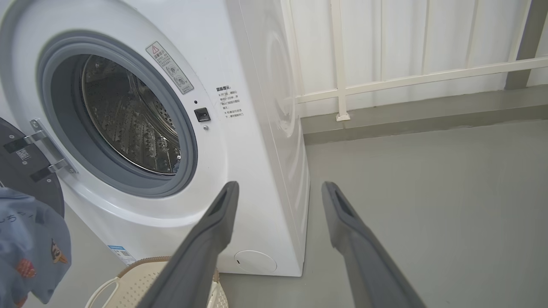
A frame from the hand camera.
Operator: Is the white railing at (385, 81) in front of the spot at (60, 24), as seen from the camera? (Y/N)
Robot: N
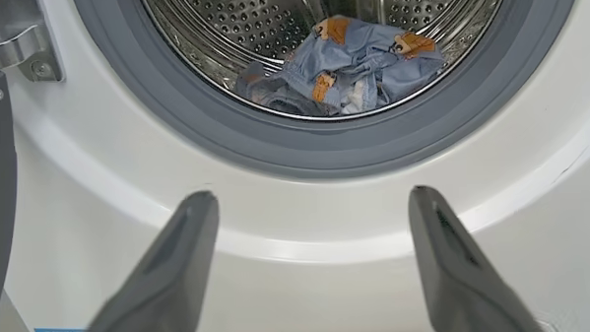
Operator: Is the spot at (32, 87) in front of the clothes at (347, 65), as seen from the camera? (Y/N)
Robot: Y
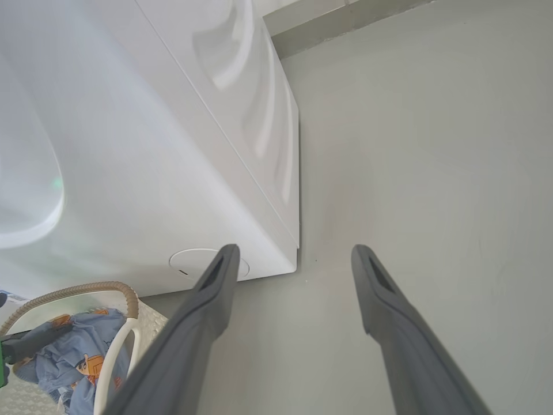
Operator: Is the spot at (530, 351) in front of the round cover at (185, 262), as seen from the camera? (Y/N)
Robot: Y
